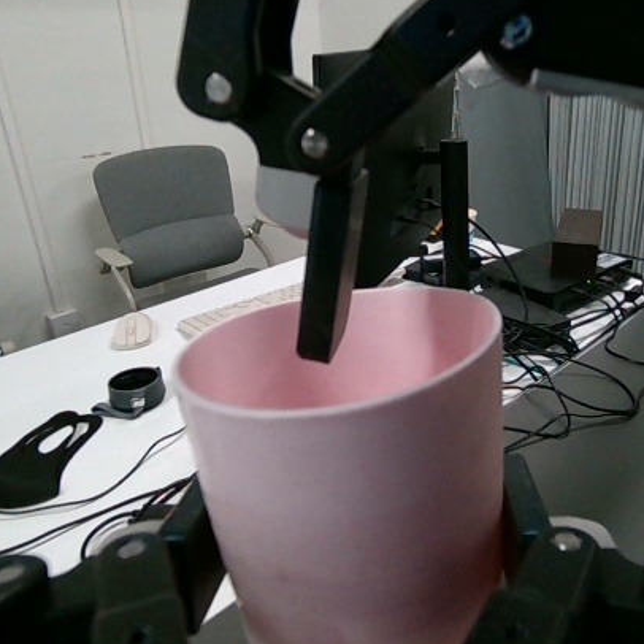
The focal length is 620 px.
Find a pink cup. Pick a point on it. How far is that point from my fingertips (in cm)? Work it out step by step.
Where the fingertips would meet: at (369, 508), depth: about 16.4 cm
Pink cup: at (351, 471), depth: about 9.6 cm
Forward = object depth - fingertip depth = 9.6 - 16.4 = -6.8 cm
Right of the fingertips: about 0.1 cm
Down from the fingertips: about -3.2 cm
Straight-line distance = sqrt(forward^2 + right^2 + down^2) = sqrt((-6.8)^2 + 0.1^2 + (-3.2)^2) = 7.5 cm
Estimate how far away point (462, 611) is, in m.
0.118
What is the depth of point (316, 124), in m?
0.116
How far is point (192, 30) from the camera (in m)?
0.116
